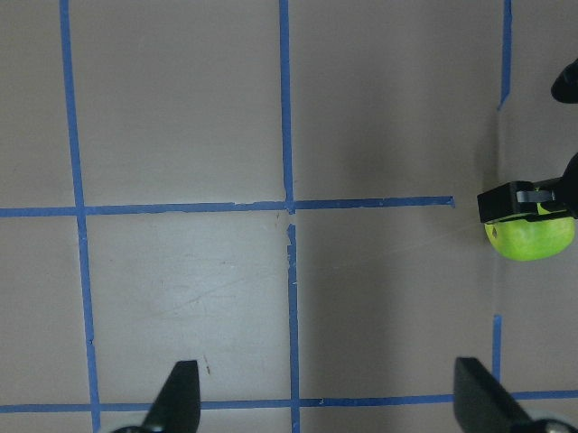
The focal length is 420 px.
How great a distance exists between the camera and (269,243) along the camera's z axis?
0.481m

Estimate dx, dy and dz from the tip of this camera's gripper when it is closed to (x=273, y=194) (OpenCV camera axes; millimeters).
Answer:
(-34, -83, 314)

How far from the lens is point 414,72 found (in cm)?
46.0

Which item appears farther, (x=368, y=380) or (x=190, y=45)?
(x=368, y=380)

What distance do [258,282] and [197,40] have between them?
27.9 cm

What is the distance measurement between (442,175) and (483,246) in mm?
96

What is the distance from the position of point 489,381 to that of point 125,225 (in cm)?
43.5

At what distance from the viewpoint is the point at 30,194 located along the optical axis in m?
0.474

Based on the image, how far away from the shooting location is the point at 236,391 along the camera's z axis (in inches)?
19.69

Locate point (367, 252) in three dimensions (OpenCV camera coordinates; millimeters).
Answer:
(85, 42, 482)

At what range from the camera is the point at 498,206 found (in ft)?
1.211

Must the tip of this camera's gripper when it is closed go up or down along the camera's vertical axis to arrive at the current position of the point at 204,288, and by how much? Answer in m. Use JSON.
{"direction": "down", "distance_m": 0.026}

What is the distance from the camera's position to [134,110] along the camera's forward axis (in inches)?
18.27

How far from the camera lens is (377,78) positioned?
0.461 metres

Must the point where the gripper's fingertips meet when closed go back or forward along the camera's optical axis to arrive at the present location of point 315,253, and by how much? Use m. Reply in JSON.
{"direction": "forward", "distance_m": 0.321}

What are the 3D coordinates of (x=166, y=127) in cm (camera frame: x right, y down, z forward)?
(-14.1, -9.8, 46.6)

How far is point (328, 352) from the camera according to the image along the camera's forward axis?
0.495 metres

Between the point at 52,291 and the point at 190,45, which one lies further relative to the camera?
the point at 52,291

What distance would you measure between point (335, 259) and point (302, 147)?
0.439 feet

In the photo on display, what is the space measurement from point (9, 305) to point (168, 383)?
46.8cm

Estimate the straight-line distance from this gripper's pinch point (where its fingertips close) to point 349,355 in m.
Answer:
0.356

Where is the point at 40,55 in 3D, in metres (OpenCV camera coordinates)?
(-0.278, -0.177, 0.457)

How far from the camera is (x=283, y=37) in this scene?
45.6 centimetres

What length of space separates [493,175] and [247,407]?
0.395 meters

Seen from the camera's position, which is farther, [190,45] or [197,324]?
[197,324]
